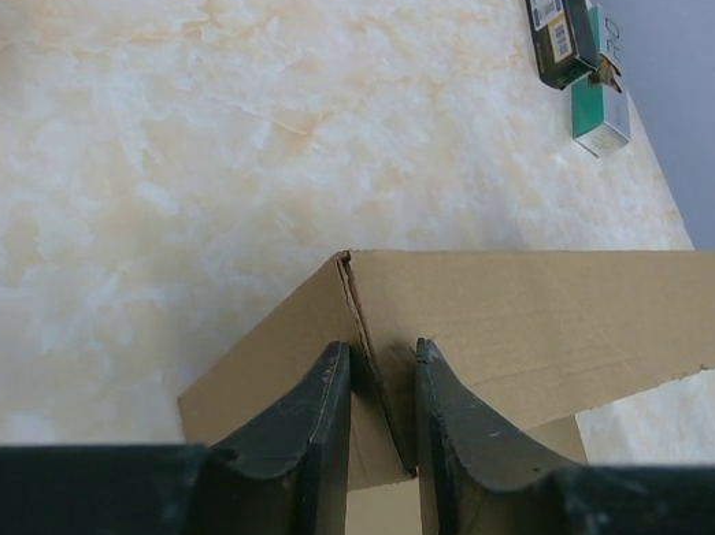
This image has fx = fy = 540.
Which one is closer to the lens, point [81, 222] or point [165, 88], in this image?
point [81, 222]

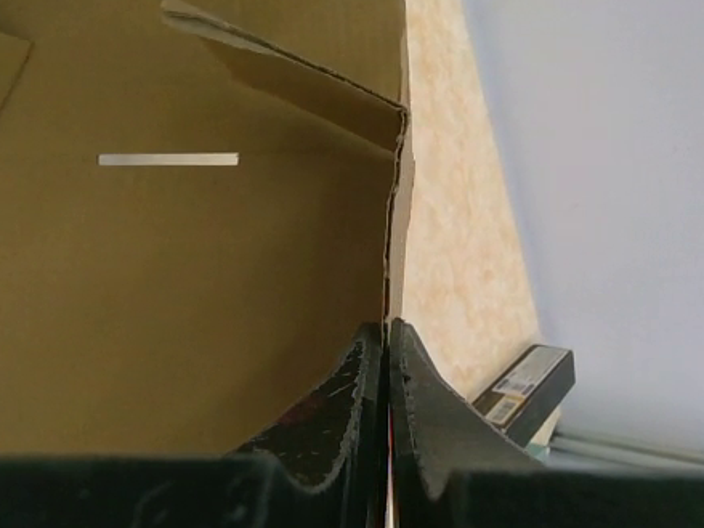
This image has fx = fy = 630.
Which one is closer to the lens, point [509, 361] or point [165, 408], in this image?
point [165, 408]

